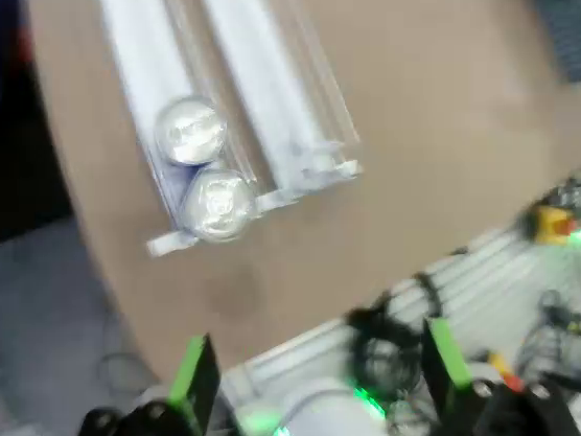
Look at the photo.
Check whether the spot at pixel (31, 146) lies at a greater depth than the spot at pixel (461, 234). (yes/no)
Yes
Check whether the spot at pixel (504, 113) lies at a greater depth than the spot at pixel (329, 208). (yes/no)
Yes
Check whether the spot at pixel (105, 100) lies at a greater depth than the spot at pixel (29, 391). (yes/no)
No
Compute the depth of the spot at pixel (318, 275) in camera coordinates. Report lengths in cm.
42.7 centimetres
